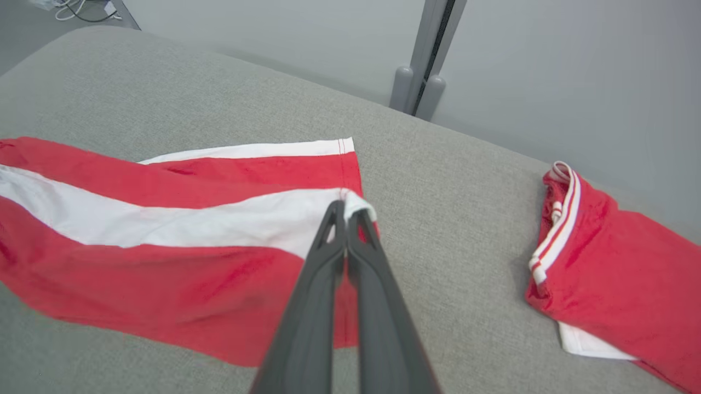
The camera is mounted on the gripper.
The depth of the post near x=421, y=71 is 22.6in.
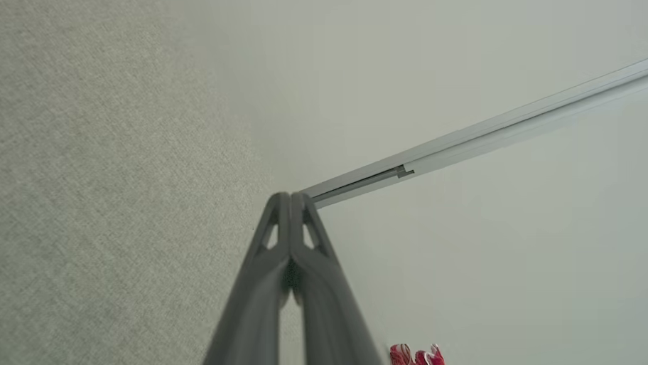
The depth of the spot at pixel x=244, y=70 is 27.4in.
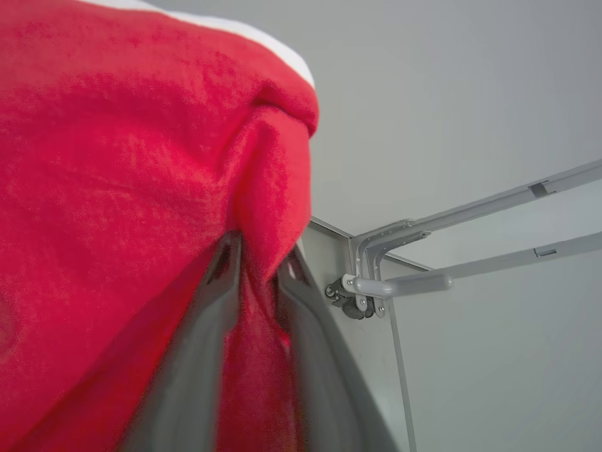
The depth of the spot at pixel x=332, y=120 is 21.1in.
